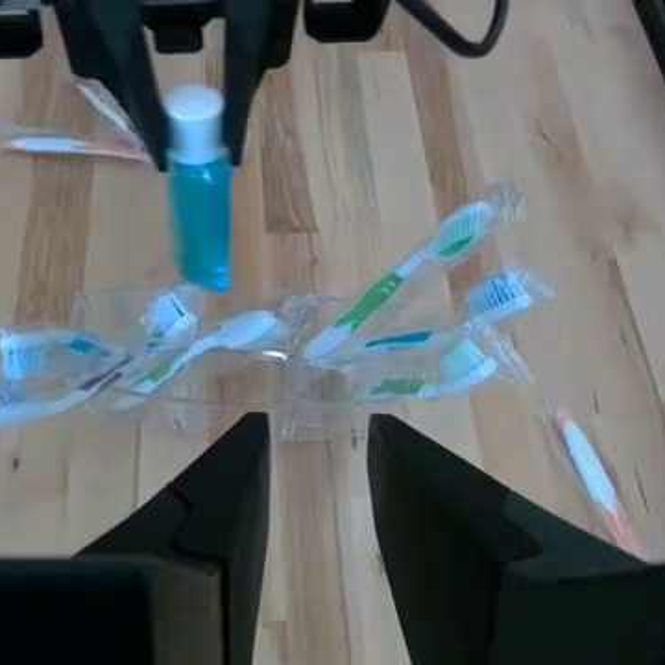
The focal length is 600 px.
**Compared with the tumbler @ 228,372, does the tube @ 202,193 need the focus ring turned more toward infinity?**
no

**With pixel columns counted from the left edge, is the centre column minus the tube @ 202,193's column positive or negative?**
positive

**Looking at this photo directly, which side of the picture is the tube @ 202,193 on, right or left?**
left

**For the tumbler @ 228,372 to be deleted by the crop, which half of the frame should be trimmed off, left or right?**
left

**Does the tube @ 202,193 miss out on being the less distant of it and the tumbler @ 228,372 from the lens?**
no

